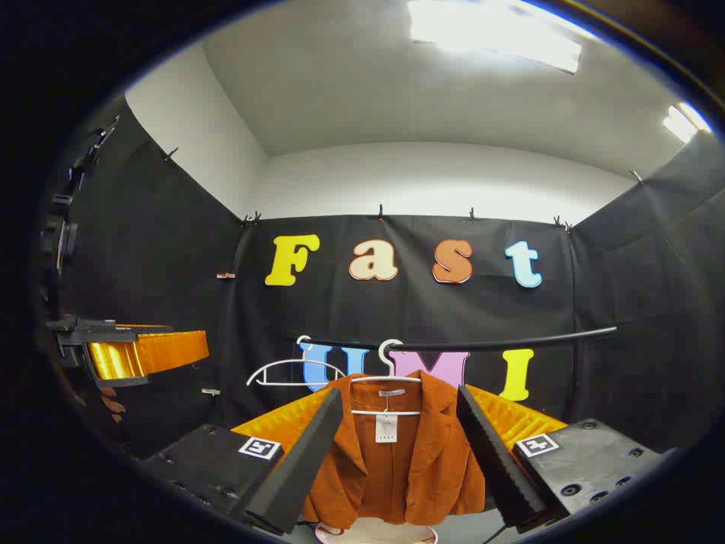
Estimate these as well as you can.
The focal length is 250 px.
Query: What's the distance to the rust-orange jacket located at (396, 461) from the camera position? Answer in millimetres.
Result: 385 millimetres
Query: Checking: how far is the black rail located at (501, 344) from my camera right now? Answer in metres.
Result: 0.318 metres
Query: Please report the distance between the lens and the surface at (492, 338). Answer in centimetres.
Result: 91.0 centimetres
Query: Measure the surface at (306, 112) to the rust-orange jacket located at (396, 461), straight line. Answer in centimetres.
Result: 267.5 centimetres
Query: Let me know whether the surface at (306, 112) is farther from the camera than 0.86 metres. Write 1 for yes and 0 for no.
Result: 1
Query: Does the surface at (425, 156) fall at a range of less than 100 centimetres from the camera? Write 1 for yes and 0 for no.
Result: 0
